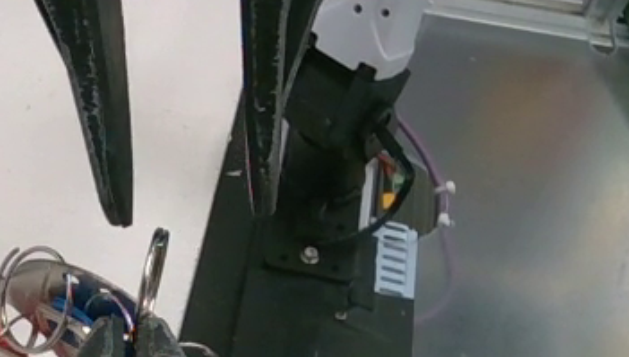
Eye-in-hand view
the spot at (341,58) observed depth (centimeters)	55.4
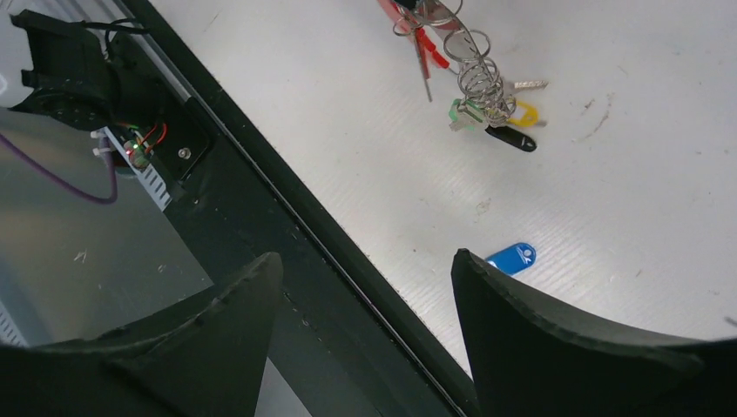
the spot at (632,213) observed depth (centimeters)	30.0
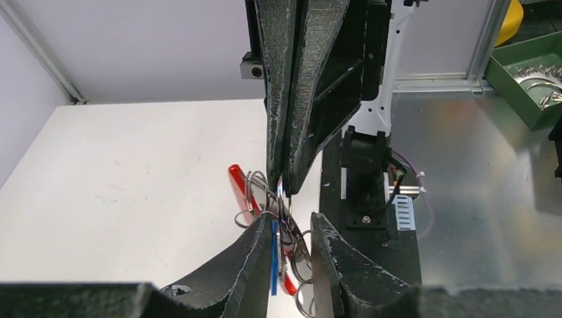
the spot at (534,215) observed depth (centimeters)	58.9
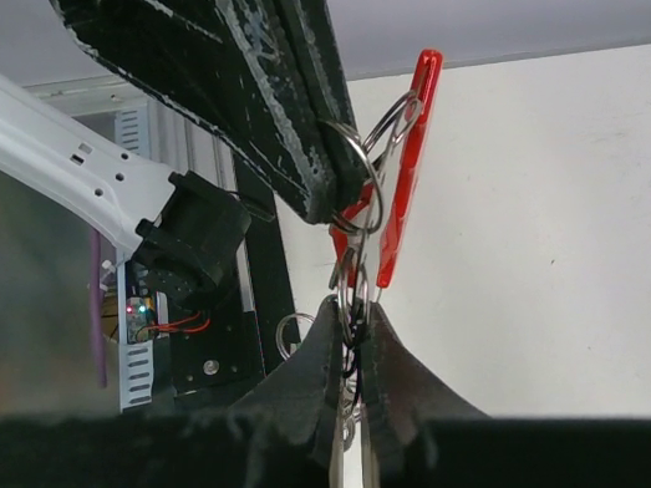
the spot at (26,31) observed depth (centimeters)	61.2
